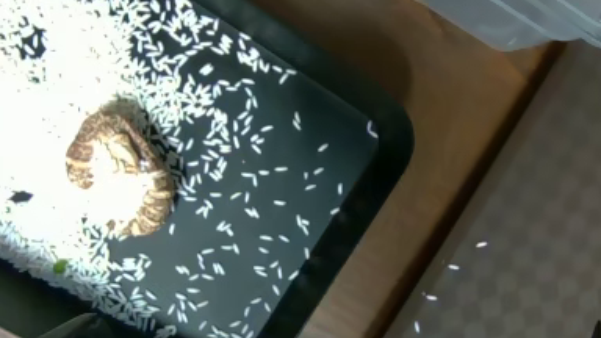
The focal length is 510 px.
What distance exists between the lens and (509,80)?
0.940ft

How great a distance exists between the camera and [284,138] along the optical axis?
282 mm

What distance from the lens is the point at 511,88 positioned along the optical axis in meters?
0.29

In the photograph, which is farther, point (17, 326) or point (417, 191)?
point (417, 191)

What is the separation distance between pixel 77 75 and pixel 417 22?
7.24 inches

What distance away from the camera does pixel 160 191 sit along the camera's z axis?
0.26 meters

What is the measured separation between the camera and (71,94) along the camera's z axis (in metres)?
0.28

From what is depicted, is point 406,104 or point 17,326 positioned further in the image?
point 406,104

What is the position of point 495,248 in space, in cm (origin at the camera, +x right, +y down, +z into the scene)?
(11.5, 4.7, 28.9)

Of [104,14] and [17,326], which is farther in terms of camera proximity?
[104,14]

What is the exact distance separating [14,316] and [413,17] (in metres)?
0.25

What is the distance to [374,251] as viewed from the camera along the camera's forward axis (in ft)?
0.95

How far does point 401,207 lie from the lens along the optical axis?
290 millimetres

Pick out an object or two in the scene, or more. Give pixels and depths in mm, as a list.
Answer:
- brownish scrap [122, 166]: 257 mm
- black tray [321, 219]: 286 mm

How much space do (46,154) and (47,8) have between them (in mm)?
74

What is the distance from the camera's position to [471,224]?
11.33 inches

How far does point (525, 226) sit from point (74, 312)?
0.833 ft

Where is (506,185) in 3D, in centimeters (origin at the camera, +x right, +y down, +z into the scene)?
(12.1, 1.0, 28.7)
